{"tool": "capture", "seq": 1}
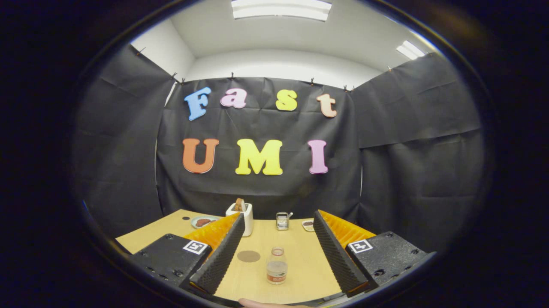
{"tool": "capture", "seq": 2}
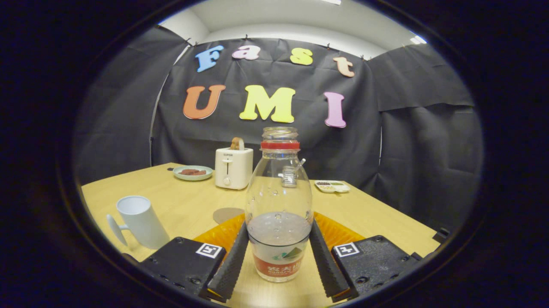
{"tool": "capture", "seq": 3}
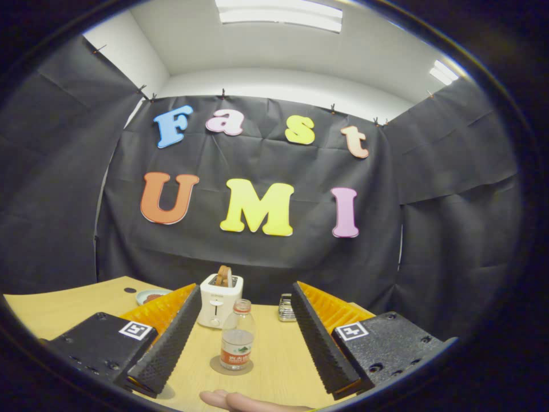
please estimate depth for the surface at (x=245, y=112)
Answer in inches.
42.8 in
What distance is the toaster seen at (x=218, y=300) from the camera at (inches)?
17.2 in
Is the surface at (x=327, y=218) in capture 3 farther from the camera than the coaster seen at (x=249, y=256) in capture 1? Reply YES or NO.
YES
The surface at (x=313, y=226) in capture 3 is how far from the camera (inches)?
35.6 in
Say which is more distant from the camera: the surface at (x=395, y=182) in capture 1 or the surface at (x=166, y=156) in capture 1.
the surface at (x=166, y=156) in capture 1
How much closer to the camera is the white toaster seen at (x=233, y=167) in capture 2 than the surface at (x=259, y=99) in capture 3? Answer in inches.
25.9 in
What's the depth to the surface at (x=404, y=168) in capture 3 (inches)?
38.9 in
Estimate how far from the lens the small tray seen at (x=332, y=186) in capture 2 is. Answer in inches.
23.1 in
